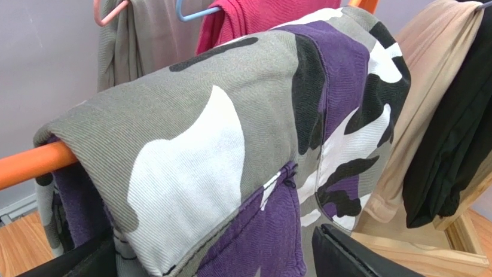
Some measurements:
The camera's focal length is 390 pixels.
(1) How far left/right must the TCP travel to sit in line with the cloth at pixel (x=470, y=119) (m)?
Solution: 0.262 m to the right to line up with the cloth at pixel (x=470, y=119).
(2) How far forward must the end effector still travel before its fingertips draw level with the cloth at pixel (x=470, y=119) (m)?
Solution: Roughly 0.239 m.
